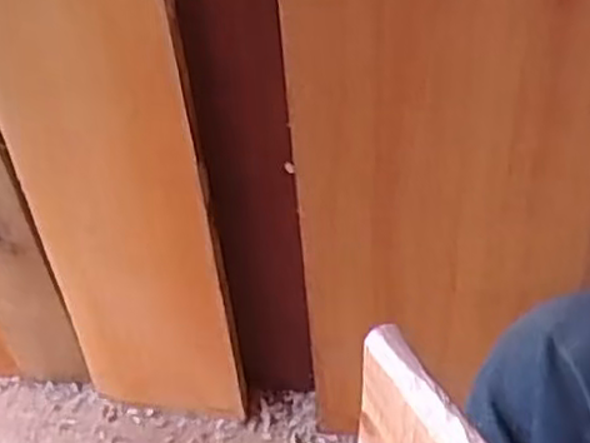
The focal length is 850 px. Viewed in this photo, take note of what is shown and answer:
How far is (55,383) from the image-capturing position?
0.654 metres

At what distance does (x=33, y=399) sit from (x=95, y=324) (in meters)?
0.131

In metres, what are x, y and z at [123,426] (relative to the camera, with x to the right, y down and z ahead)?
(-0.126, 0.149, 0.625)

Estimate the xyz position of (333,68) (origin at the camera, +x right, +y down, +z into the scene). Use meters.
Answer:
(0.018, -0.072, 0.398)

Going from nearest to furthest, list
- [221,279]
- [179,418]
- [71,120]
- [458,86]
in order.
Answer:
[458,86]
[71,120]
[221,279]
[179,418]

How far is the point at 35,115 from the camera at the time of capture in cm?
46.4

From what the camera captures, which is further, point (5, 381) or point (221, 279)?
point (5, 381)

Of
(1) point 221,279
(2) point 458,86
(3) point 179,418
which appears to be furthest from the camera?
(3) point 179,418

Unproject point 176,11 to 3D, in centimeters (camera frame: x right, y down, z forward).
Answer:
(-5.5, -9.8, 40.1)

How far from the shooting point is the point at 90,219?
19.98 inches

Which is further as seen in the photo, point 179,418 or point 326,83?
point 179,418

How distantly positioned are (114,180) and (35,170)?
0.046 metres

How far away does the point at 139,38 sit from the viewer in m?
0.413

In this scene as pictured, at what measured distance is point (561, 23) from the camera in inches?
14.29

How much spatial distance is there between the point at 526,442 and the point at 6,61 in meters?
0.319

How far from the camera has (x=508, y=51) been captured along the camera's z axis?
0.377 metres

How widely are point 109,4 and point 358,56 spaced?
120 millimetres

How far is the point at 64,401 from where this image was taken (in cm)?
64.7

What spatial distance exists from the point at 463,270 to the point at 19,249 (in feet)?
0.930

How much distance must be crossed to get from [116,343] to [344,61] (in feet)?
0.897

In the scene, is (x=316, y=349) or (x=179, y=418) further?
(x=179, y=418)

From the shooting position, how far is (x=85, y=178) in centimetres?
48.7

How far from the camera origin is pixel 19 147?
48.0 cm
